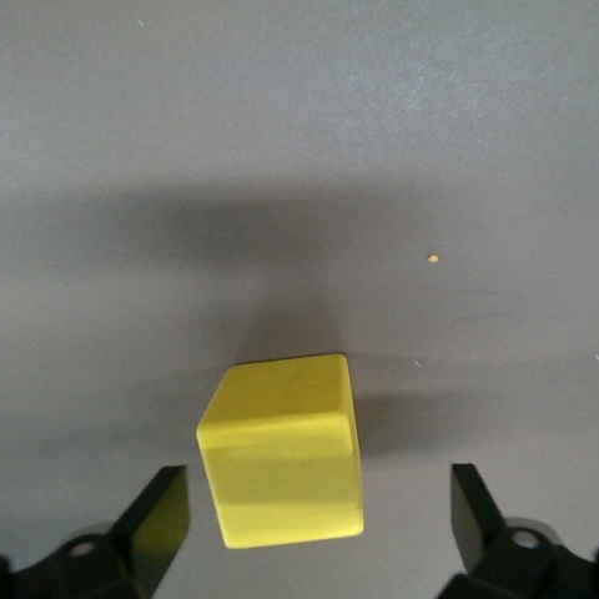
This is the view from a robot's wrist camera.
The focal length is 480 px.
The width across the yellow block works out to 2.0 inches.
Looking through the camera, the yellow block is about 6.0 inches away.
